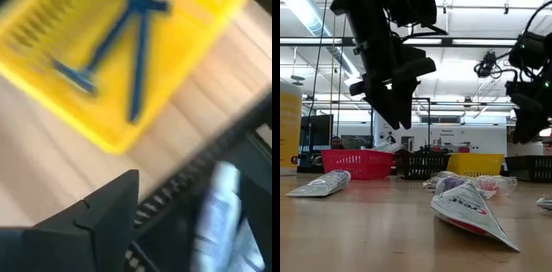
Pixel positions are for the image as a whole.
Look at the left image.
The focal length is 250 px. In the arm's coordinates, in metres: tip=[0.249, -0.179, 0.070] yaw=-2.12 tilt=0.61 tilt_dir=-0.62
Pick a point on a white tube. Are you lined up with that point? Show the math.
White tube: at (219, 204)
Going straight down, the gripper lands at: (183, 186)
Gap right in the picture ≈ 0.022 m
Gap up in the picture ≈ -0.011 m
Picture right, in the arm's axes = (cos(yaw), sin(yaw)) = (cos(-2.12), sin(-2.12)) = (-0.522, -0.853)
Picture up, in the arm's axes = (-sin(yaw), cos(yaw)) = (0.853, -0.522)
Move = gap right × picture right + gap up × picture up = 0.022 × (-0.522, -0.853) + (-0.011) × (0.853, -0.522) = (-0.021, -0.013) m
Goal = tip + move = (0.249, -0.179) + (-0.021, -0.013) = (0.228, -0.192) m
Distance to move = √((-0.021)² + (-0.013)²) = 0.025 m
Lined up (within 0.02 m)? 0.025 ≥ 0.02, so no
